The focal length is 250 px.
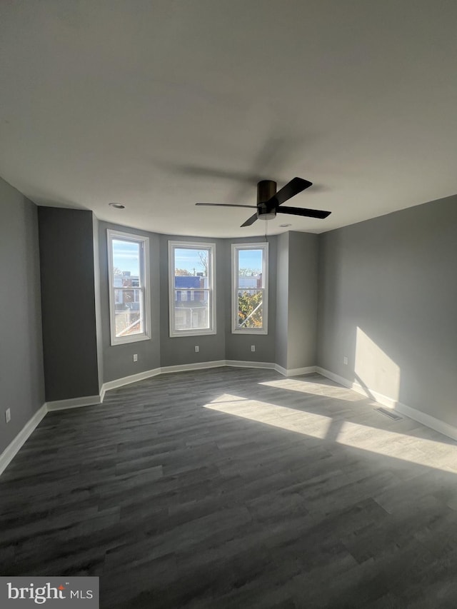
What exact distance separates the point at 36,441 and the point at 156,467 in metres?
1.43

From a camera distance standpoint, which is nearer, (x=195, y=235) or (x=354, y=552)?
(x=354, y=552)

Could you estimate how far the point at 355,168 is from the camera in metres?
2.10

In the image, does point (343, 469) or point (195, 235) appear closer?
point (343, 469)

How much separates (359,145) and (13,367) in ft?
11.8

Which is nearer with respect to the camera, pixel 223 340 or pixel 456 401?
pixel 456 401

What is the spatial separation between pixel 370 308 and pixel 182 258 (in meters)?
3.40

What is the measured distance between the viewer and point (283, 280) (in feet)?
15.6

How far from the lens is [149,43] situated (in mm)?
1025

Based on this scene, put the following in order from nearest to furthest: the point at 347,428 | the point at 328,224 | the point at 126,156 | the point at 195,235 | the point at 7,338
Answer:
the point at 126,156, the point at 7,338, the point at 347,428, the point at 328,224, the point at 195,235

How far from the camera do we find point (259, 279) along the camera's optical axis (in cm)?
510

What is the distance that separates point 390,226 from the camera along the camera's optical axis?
133 inches

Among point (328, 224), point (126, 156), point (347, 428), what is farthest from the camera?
point (328, 224)

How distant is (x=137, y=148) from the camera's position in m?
1.80

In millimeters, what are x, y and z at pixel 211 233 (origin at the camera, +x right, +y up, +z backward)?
(-309, 1302, -4590)

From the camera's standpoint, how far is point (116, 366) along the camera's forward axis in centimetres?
415

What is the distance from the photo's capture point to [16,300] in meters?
2.57

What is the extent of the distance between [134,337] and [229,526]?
10.8 feet

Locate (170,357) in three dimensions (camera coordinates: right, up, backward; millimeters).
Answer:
(-1145, -1039, -4902)

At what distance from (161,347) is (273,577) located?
12.6 feet

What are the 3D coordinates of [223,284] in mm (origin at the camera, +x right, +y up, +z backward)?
(-96, 414, -5164)

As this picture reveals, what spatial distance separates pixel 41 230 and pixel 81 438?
2567mm

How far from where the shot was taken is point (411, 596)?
1.32 meters
